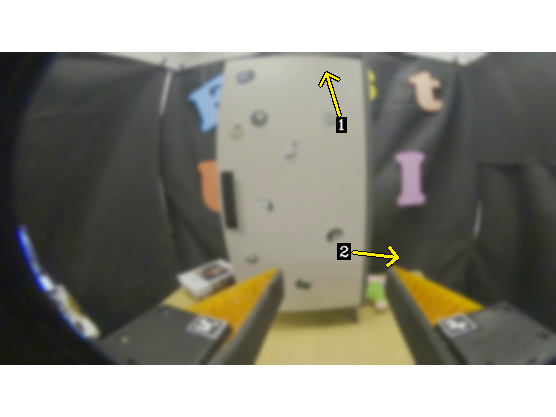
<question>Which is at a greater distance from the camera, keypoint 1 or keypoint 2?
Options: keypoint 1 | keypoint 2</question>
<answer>keypoint 2</answer>
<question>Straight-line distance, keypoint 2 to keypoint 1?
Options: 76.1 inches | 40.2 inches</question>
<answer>40.2 inches</answer>
